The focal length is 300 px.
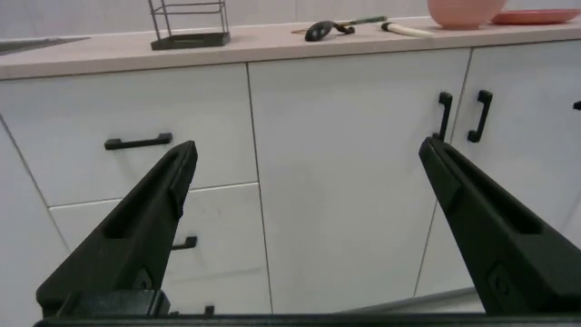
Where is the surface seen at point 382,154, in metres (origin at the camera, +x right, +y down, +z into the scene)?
(0.191, -0.029, 0.604)

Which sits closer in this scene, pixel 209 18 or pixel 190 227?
pixel 190 227

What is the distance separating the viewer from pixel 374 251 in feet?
2.376

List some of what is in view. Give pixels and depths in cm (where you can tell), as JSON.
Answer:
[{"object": "bowl", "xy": [465, 11]}, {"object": "spoon", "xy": [320, 33], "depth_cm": 51.7}]

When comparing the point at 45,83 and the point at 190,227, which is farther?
the point at 190,227

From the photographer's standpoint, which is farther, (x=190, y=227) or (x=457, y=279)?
(x=457, y=279)

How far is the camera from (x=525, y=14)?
2.066 feet

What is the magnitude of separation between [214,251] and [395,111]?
461 millimetres

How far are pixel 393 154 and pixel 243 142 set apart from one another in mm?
302

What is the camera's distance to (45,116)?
469 mm

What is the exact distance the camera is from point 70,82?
0.450 metres

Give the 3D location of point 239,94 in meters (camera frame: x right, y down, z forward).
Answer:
(-0.081, -0.124, 0.499)

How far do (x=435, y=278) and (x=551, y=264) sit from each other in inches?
33.79

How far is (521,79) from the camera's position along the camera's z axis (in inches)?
22.79

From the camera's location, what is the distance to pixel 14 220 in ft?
1.763

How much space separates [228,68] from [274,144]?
0.155m

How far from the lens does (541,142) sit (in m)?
0.657

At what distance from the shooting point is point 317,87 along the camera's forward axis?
1.691 feet
